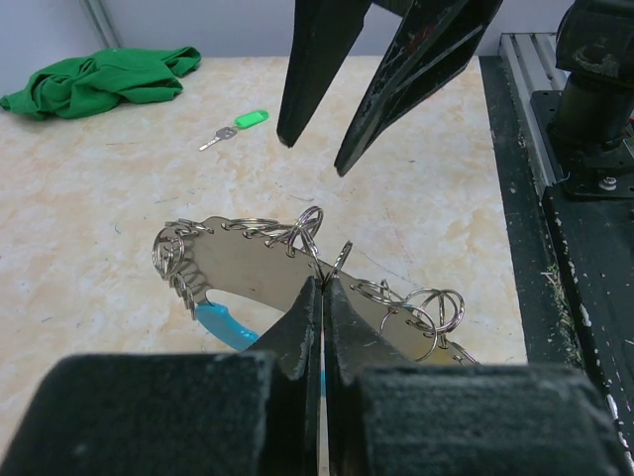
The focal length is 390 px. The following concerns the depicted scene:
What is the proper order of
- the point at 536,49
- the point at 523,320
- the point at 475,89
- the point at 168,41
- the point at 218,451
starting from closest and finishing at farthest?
1. the point at 218,451
2. the point at 523,320
3. the point at 475,89
4. the point at 536,49
5. the point at 168,41

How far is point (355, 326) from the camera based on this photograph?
9.7 cm

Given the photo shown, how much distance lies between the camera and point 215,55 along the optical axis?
2.404 feet

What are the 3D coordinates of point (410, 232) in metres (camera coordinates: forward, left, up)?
(0.340, -0.078, 0.005)

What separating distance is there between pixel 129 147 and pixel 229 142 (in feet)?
0.43

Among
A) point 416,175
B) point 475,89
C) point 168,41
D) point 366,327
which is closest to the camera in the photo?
point 366,327

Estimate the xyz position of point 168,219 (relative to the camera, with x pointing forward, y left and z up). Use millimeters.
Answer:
(379, 151, 19)

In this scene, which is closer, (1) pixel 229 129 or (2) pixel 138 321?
(2) pixel 138 321

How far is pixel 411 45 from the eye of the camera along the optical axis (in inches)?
4.97

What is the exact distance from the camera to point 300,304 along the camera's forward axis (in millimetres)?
116

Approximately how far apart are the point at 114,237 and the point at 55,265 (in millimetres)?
54

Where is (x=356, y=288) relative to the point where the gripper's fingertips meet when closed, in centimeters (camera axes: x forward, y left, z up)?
(0.9, -1.3, -0.1)

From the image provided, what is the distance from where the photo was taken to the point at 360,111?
0.14 metres

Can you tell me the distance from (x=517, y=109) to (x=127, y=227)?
18.91 inches

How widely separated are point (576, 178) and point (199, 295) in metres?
0.35

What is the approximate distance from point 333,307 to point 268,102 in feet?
1.56

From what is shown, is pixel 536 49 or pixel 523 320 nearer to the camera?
pixel 523 320

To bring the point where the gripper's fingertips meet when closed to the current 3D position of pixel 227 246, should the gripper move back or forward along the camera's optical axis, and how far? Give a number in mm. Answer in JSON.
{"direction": "forward", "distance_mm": 33}

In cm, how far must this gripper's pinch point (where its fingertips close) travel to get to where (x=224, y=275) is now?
6.9

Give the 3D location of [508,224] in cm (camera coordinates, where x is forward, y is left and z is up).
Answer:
(35.9, -17.4, 1.3)

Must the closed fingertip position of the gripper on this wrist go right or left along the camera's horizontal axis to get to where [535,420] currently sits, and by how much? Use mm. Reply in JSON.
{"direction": "right", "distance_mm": 16}

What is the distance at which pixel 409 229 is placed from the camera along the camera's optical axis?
34.2cm

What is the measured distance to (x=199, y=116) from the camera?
0.52 metres

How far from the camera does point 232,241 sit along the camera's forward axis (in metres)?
0.18

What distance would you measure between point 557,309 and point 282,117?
26.0 centimetres

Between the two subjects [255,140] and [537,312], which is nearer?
[537,312]

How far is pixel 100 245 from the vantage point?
1.189 feet
